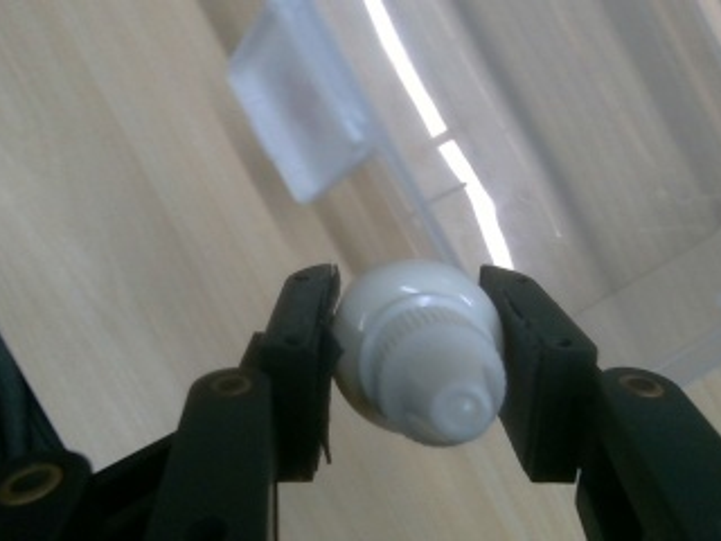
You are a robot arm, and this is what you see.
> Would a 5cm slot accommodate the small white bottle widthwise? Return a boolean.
True
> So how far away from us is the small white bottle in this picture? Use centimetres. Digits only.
7.5
